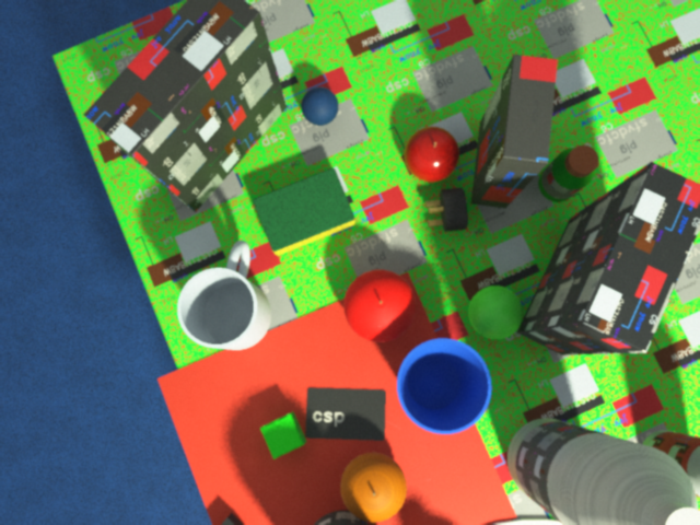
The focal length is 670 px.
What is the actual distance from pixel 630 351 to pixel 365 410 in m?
0.29

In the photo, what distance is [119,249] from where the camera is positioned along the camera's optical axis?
156.2cm

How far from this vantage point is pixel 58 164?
5.235 ft

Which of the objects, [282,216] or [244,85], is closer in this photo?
[244,85]

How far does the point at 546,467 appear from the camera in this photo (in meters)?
0.57

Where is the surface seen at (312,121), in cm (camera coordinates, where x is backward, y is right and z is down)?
(-75.2, -4.2, -15.8)

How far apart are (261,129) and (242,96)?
10.6cm

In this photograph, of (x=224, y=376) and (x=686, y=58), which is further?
(x=686, y=58)

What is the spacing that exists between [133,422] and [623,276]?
1.25 metres

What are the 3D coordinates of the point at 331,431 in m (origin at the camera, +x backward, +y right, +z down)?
(-0.722, -0.019, 0.182)

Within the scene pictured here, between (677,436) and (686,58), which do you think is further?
(686,58)

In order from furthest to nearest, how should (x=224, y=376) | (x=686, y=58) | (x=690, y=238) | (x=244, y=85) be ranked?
1. (x=686, y=58)
2. (x=224, y=376)
3. (x=244, y=85)
4. (x=690, y=238)

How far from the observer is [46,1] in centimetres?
165.9

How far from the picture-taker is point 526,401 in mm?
726

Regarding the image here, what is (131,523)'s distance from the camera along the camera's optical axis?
1.47 metres

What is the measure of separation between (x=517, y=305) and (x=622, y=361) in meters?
0.14

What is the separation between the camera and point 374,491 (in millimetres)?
652

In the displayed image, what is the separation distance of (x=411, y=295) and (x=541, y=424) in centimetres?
18.6

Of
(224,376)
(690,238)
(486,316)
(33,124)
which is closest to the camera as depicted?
(690,238)

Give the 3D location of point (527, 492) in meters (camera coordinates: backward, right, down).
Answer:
(-0.654, 0.174, 0.225)

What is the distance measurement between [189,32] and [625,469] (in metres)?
0.48

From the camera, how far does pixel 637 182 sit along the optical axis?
0.56 m

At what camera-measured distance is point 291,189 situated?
0.73 meters
